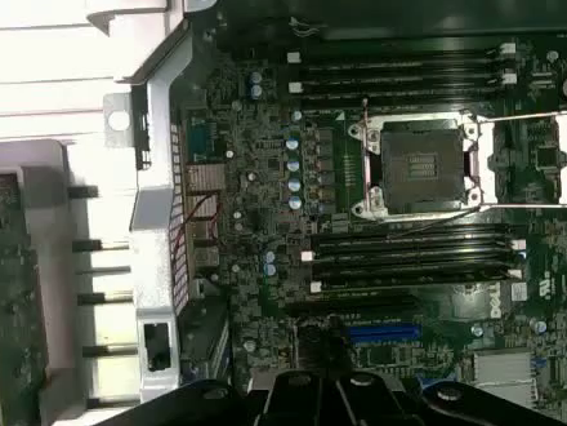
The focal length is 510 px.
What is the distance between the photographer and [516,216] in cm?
36.0

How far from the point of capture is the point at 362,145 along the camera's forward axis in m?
0.353

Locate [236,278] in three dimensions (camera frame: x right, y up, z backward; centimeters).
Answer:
(-3.3, -4.6, -36.5)

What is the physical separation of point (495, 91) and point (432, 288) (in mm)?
147

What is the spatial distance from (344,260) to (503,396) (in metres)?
0.153

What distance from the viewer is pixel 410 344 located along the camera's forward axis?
0.369m

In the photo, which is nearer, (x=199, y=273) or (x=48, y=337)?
(x=199, y=273)

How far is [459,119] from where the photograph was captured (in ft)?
1.156

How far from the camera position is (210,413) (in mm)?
96

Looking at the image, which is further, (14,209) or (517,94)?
(517,94)

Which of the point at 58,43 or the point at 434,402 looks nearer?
the point at 434,402

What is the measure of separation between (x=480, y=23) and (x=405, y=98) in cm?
6.8

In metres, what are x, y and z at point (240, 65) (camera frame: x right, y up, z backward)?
(-0.030, 0.103, -0.351)

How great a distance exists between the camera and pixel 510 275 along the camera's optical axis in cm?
35.0

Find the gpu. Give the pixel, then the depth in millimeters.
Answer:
(10, 298), 323 millimeters

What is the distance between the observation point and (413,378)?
0.370 m

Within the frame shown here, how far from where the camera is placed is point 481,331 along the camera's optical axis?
0.366 m

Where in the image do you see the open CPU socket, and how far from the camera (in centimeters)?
(422, 167), 35.5 centimeters

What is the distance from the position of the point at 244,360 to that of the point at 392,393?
10.86 inches
